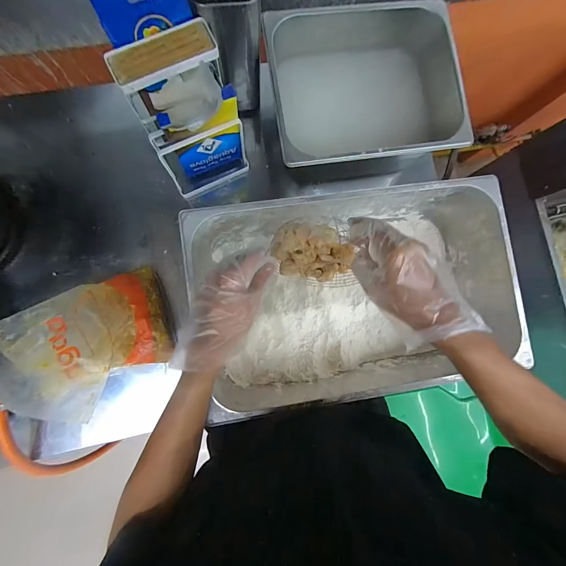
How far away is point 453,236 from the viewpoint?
573 mm

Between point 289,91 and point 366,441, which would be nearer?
point 366,441

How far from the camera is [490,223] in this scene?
48.8 cm

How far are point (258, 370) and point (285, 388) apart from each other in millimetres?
68

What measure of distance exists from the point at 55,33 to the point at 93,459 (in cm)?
99.4

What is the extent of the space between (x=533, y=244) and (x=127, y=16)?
2.725ft

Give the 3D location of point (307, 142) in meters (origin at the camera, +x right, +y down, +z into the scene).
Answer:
(0.062, -0.358, 0.746)

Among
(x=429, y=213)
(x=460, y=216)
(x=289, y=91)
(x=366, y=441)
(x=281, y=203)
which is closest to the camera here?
(x=366, y=441)

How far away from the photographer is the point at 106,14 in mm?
370

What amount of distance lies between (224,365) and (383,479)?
30.4cm

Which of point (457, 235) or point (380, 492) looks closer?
point (380, 492)

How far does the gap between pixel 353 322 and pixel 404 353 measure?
0.376 feet

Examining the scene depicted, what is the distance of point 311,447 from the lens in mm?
396

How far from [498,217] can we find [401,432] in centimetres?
37.0

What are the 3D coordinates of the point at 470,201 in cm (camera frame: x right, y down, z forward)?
(32.8, -14.2, 51.1)

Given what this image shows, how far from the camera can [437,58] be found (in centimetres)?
52.3

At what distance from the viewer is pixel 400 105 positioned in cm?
61.3

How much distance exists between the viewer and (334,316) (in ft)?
1.834

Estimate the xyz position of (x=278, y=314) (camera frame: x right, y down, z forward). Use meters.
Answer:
(-0.009, 0.061, 0.567)

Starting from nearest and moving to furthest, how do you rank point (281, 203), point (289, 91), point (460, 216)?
point (281, 203)
point (460, 216)
point (289, 91)

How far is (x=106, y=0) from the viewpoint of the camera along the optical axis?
0.363m

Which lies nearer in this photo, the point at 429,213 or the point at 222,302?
the point at 222,302

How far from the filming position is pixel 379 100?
0.635 meters
